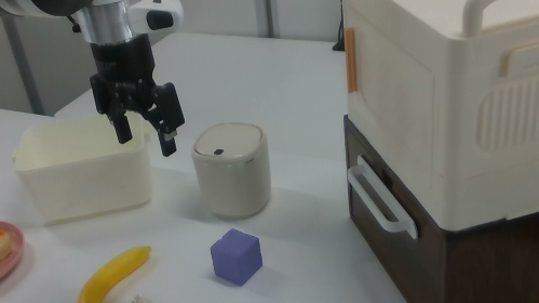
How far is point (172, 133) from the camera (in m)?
0.88
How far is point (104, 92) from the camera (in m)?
0.92
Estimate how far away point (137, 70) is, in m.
0.84
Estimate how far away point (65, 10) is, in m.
0.72
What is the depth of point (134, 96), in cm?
86.5
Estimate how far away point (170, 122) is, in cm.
85.2
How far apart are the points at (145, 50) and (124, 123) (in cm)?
14.2
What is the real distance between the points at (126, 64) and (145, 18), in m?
0.06
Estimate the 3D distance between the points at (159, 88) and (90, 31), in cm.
10.8
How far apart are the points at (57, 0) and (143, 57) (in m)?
0.15
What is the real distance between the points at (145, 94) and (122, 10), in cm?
11.4
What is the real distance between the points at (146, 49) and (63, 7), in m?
0.15
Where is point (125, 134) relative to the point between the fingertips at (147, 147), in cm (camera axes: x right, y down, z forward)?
-3.5, -2.0, 2.1
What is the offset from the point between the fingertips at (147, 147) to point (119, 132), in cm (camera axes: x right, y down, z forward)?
-4.2, -2.2, 1.0
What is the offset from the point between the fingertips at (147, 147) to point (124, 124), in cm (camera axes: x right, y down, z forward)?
-3.5, -3.4, 1.5
